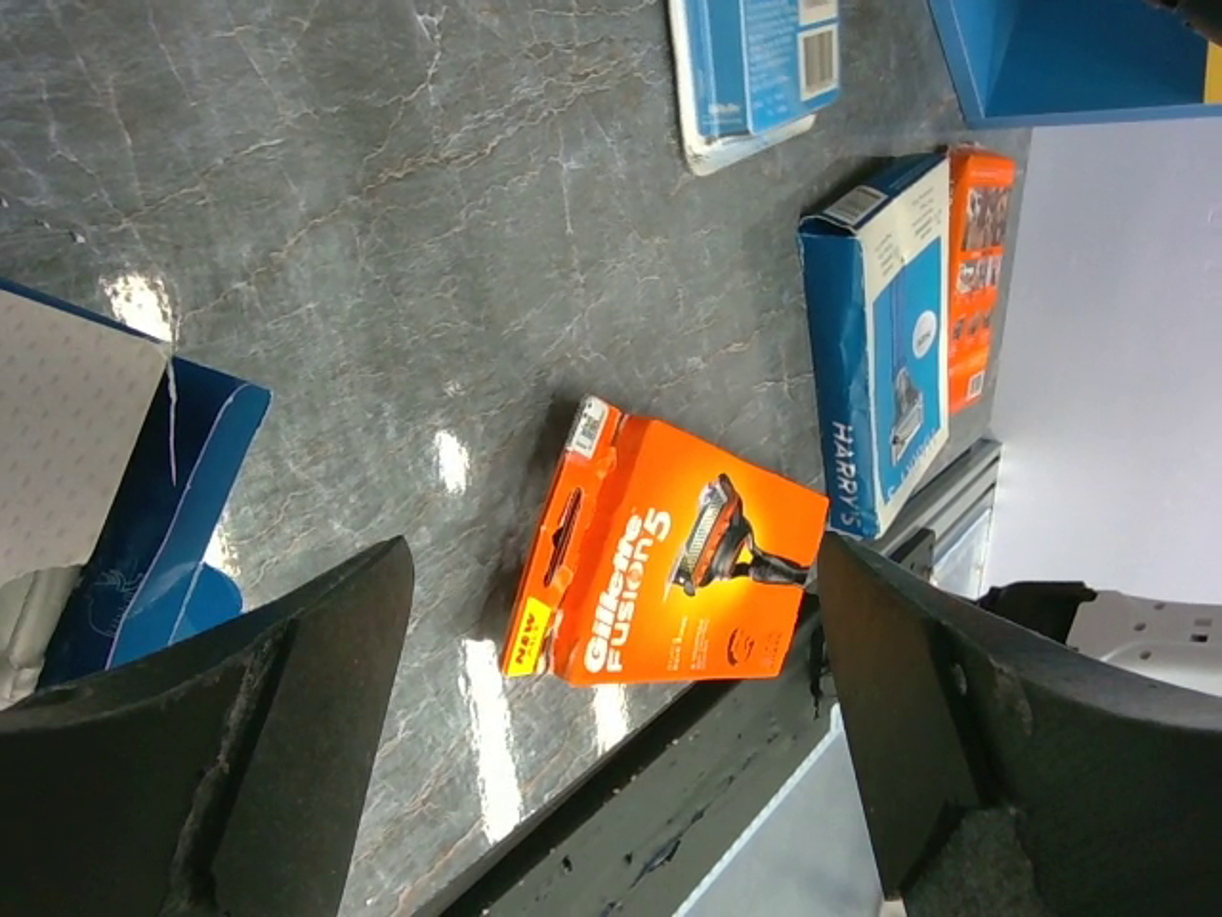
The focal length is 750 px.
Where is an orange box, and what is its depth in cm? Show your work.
Position in the image: (673, 554)
Edges: (634, 680), (708, 443)
Apparent span = sqrt((708 - 634)^2 + (680 - 443)^2) = 248 px
Physical span: about 9.8 cm
Distance = focal length * physical span / apparent span = 750 * 9.8 / 248 = 29.6 cm
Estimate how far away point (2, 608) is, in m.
0.128
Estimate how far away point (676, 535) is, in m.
0.300
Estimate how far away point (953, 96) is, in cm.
47.9
